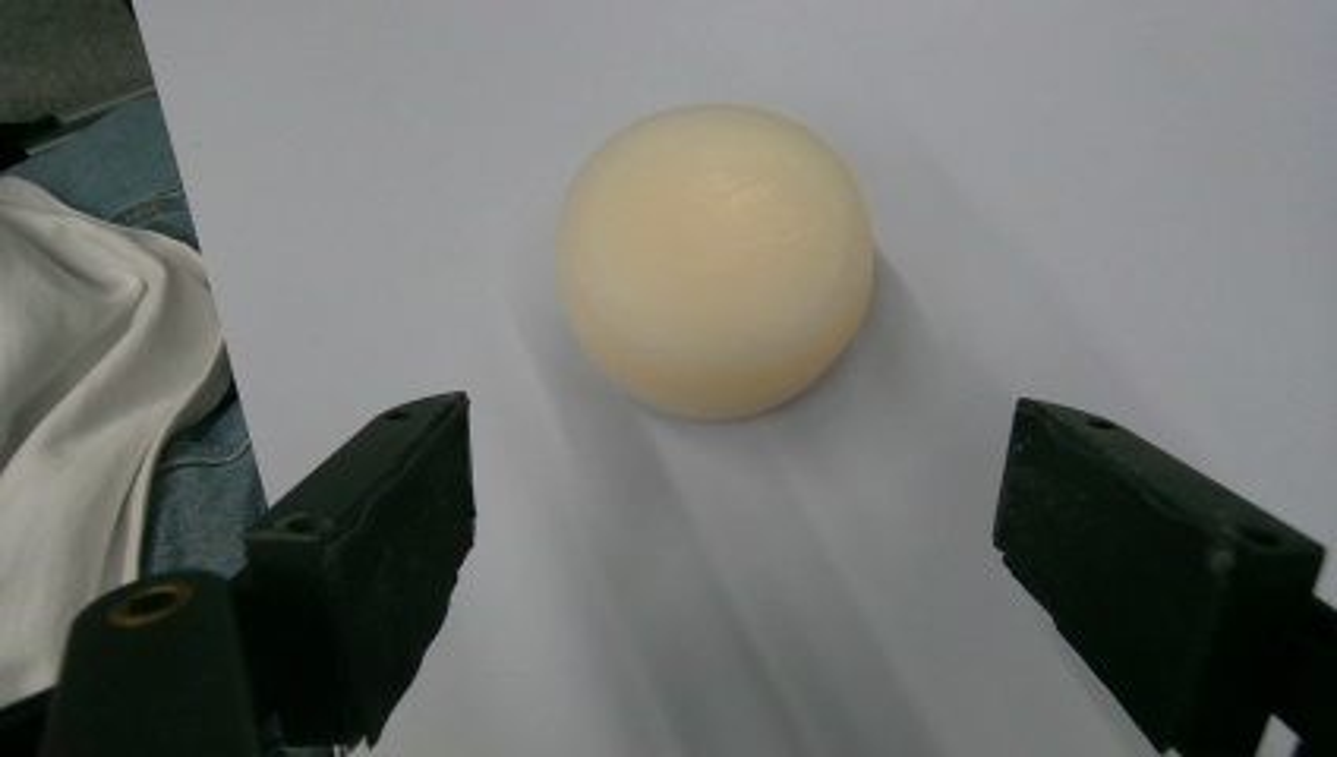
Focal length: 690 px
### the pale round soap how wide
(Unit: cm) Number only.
6

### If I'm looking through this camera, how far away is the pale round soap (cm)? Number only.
13

